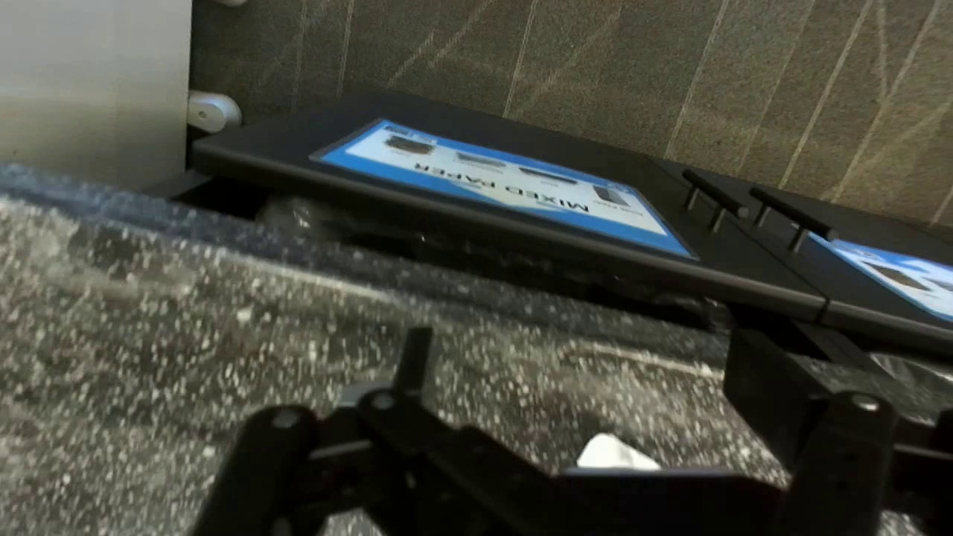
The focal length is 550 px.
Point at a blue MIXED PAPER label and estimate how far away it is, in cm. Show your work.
Pixel: (395, 153)
Edges: (348, 140), (664, 223)
Span in pixels = sqrt((664 - 348)**2 + (223 - 140)**2) = 327 px
Real span ~ 27.8 cm
Distance = focal length * real span / span in pixels = 550 * 27.8 / 327 = 46.8 cm
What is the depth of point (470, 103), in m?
0.975
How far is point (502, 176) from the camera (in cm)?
47.9
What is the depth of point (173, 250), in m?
0.200
